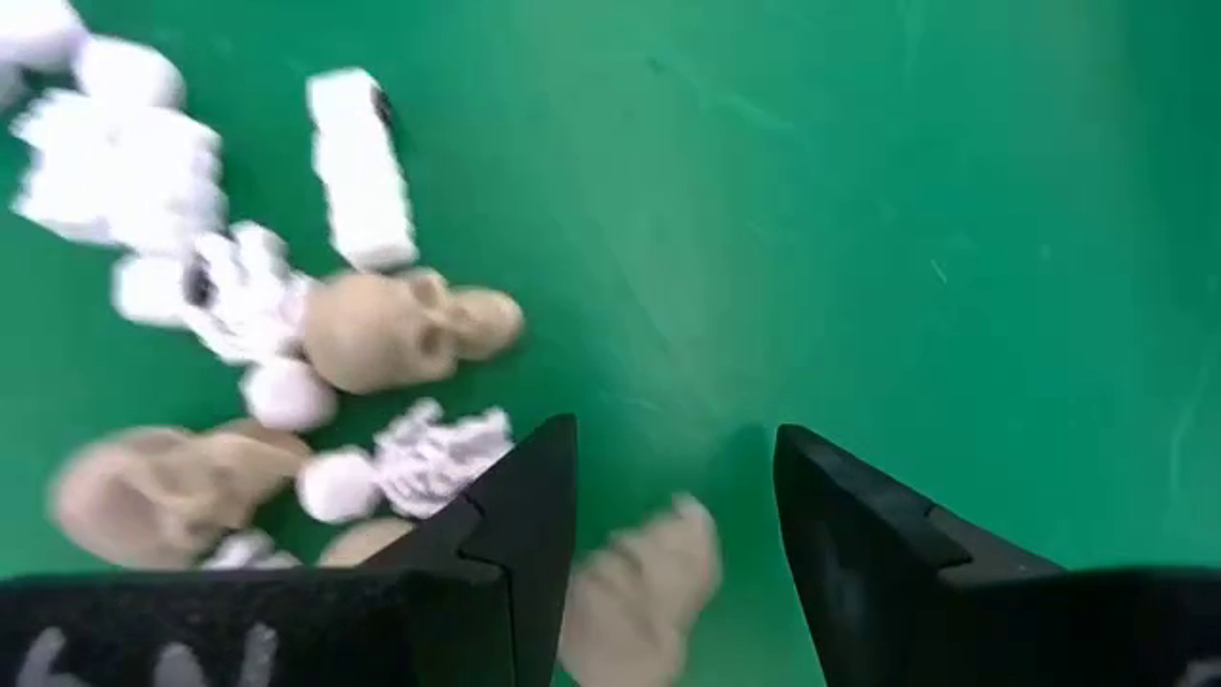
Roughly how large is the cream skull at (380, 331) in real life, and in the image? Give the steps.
Physical size ≈ 3.5 cm
Edge pixels: (300, 336), (522, 323)
Size in pixels = √((522 − 300)² + (336 − 323)²) = 222 px
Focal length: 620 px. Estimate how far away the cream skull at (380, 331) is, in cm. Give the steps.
Distance from the camera = focal length × physical size ÷ size in pixels = 620 × 3.5 ÷ 222 = 9.8 cm
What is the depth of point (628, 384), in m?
0.11
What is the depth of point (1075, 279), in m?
0.12
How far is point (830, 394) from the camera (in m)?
0.11
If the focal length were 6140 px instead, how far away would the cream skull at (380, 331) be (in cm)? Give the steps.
Distance from the camera = focal length × physical size ÷ size in pixels = 6140 × 3.5 ÷ 222 = 96.8 cm
